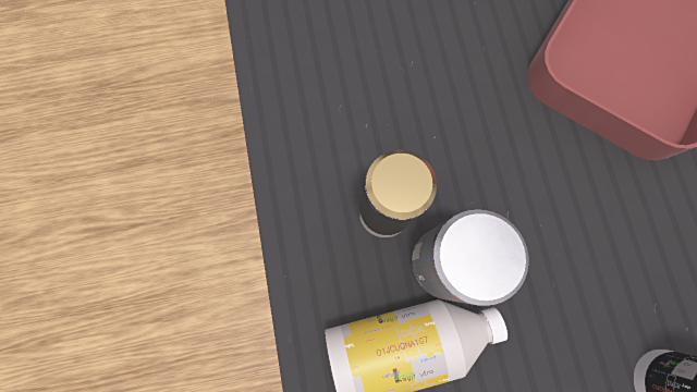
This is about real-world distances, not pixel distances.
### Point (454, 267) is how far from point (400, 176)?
81 mm

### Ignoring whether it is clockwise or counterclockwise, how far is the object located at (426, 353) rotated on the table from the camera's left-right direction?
14 deg

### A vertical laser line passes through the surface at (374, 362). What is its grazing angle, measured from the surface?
85 deg

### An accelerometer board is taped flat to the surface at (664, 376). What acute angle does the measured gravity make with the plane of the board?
0 deg

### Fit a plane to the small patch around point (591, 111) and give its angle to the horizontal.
90 deg

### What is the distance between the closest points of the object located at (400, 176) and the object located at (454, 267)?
19 mm

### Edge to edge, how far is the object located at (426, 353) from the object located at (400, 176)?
70 mm

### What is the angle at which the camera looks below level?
78 deg

